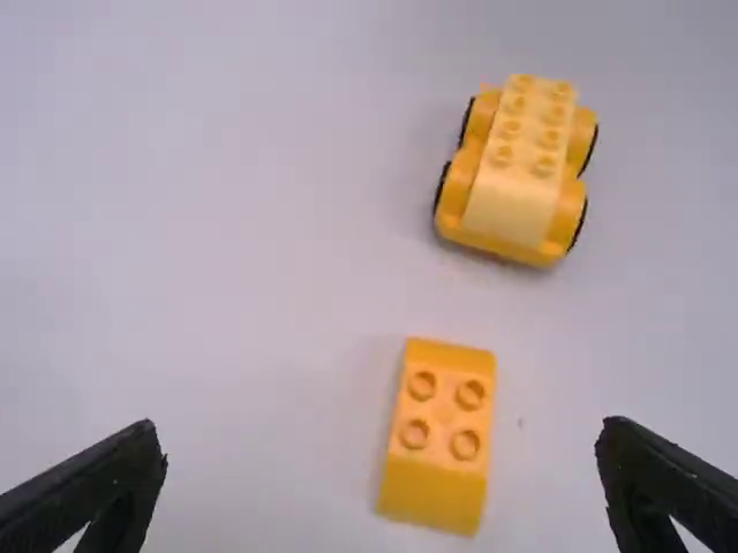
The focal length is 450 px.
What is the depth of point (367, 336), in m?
0.181
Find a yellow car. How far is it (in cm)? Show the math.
Pixel: (511, 195)
Opposite edges: (459, 147), (584, 184)
Apparent size = sqrt((584 - 459)^2 + (184 - 147)^2) = 130 px
Real size: about 5.3 cm
Depth = focal length * real size / apparent size = 450 * 5.3 / 130 = 18.3 cm
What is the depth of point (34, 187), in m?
0.220
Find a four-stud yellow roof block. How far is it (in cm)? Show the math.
Pixel: (434, 484)
Opposite edges: (427, 524), (458, 346)
Apparent size = sqrt((458 - 427)^2 + (524 - 346)^2) = 181 px
Real size: about 5.8 cm
Depth = focal length * real size / apparent size = 450 * 5.8 / 181 = 14.4 cm
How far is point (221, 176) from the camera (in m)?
0.224
